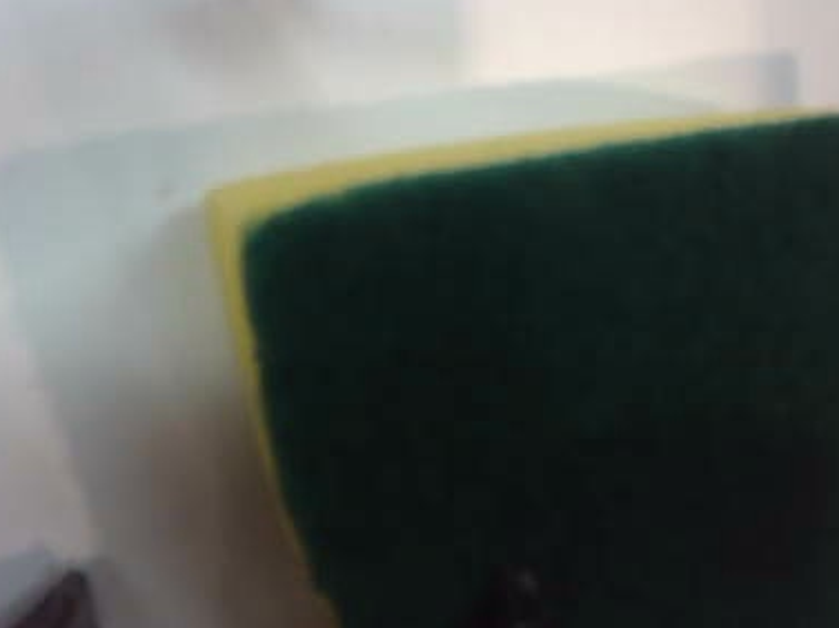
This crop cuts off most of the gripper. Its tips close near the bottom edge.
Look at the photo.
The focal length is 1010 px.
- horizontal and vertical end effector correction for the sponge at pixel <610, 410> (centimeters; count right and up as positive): [3.1, 1.6]
